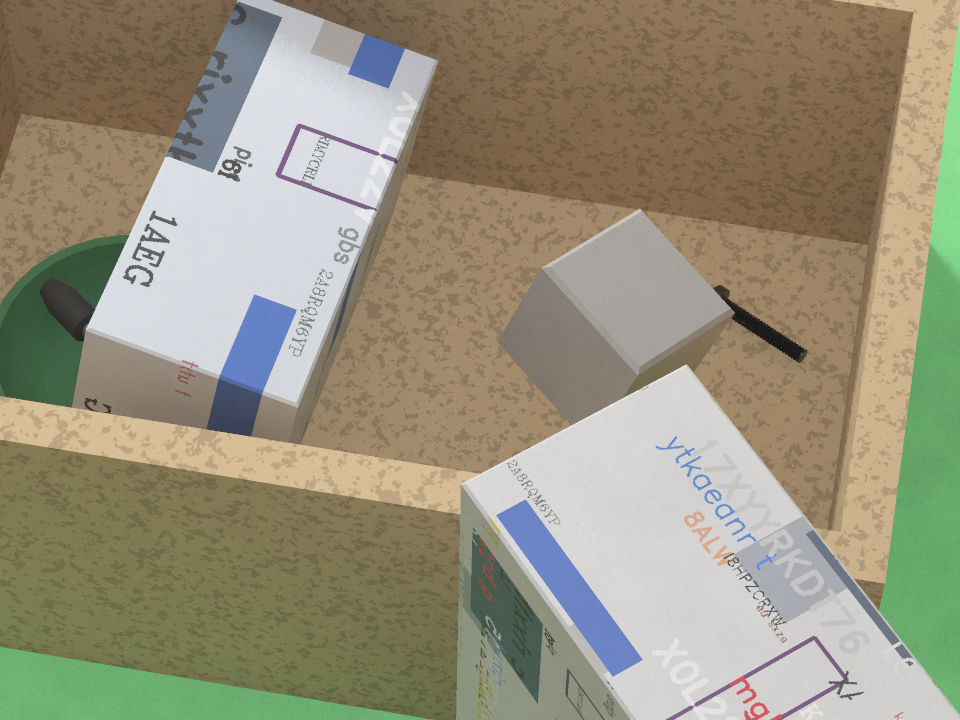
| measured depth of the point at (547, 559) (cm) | 75 |
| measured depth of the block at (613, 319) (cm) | 93 |
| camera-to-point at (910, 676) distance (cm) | 74 |
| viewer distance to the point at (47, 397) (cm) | 103 |
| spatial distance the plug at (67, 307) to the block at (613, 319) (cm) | 19 |
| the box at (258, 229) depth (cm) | 95 |
